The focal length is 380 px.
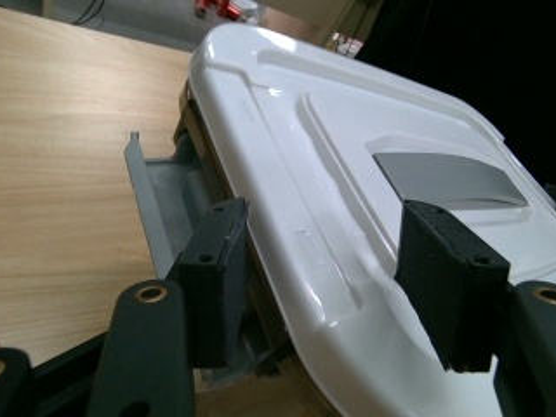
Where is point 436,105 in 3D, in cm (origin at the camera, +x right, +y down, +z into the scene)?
(11.0, -7.2, 25.7)

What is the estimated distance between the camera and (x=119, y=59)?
35.1 cm

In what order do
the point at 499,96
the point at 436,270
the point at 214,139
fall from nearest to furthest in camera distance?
1. the point at 436,270
2. the point at 214,139
3. the point at 499,96

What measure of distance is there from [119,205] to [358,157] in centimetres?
16.6

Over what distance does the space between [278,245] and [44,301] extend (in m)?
0.16

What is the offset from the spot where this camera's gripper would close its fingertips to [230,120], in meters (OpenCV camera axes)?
(-0.029, -0.035, 0.007)

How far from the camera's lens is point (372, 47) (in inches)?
58.13

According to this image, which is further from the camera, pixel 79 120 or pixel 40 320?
pixel 79 120

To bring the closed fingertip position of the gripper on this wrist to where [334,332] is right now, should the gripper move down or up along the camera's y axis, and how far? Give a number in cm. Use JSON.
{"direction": "down", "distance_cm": 2.0}

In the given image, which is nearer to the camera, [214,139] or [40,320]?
[214,139]

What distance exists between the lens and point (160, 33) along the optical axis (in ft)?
5.58

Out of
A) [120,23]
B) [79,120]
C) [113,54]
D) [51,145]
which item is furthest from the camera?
[120,23]

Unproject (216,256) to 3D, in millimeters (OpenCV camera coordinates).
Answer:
(-12, 9, 74)

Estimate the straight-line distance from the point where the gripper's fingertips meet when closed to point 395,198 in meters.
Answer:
0.06

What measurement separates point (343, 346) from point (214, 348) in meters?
0.03

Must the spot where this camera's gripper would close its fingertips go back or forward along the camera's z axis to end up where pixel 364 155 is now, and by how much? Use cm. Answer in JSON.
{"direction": "forward", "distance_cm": 5.7}

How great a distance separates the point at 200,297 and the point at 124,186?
0.21 metres

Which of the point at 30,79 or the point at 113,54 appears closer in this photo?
the point at 30,79

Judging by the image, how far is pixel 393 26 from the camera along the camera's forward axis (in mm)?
1372

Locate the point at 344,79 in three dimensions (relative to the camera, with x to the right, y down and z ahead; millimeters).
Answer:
(37, -72, 208)

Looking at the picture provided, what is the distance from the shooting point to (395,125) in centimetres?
21.1

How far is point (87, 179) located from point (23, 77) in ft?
0.34

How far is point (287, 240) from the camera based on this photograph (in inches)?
3.82

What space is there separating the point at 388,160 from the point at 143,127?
21.2 centimetres

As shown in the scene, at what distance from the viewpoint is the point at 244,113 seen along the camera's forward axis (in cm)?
12.9

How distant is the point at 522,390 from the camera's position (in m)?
0.06

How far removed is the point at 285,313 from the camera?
0.294 ft
